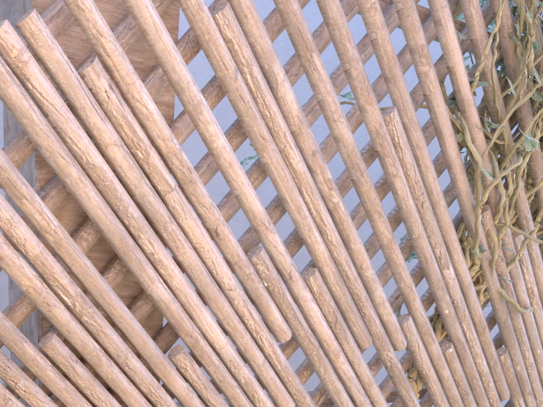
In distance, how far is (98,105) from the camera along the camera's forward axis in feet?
3.98

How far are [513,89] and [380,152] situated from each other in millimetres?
340

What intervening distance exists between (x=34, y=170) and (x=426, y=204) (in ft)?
2.73

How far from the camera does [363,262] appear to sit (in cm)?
160

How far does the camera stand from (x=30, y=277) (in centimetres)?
113

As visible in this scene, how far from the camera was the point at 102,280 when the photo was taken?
121 cm

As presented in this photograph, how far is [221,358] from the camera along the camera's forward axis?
4.55 feet

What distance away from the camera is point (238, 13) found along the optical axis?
1380mm

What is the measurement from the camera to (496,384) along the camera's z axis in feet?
6.51

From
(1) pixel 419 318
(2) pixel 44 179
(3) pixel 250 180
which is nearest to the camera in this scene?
(2) pixel 44 179

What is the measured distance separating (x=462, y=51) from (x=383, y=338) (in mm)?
594

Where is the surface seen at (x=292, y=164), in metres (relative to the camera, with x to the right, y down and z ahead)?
(0.04, -0.06, 1.46)

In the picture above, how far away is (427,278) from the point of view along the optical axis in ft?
5.77

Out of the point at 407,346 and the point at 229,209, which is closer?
the point at 229,209

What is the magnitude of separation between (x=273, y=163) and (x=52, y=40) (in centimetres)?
43

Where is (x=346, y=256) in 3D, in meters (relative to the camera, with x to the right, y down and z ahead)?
(0.15, 0.10, 1.56)

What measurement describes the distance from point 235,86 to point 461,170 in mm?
620

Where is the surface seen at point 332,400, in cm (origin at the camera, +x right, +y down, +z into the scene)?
(14, 40, 160)

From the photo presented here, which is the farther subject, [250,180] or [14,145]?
[250,180]

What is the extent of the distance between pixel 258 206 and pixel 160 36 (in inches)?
11.8

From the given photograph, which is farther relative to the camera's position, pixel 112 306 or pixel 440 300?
pixel 440 300

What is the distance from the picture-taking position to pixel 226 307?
137 centimetres

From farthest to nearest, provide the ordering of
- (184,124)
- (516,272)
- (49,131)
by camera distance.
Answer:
(516,272)
(184,124)
(49,131)
